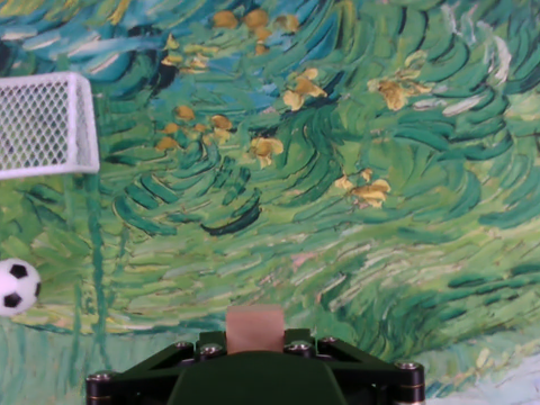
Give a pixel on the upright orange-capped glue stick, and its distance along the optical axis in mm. I can't spot any upright orange-capped glue stick.
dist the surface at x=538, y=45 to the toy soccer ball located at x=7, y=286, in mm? 380 mm
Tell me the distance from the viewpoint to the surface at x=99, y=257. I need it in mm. 335 mm
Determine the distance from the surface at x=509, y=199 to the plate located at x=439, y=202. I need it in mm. This photo doesn't show any plate.
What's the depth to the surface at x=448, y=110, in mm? 351 mm
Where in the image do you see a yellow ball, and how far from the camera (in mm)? I don't see a yellow ball.
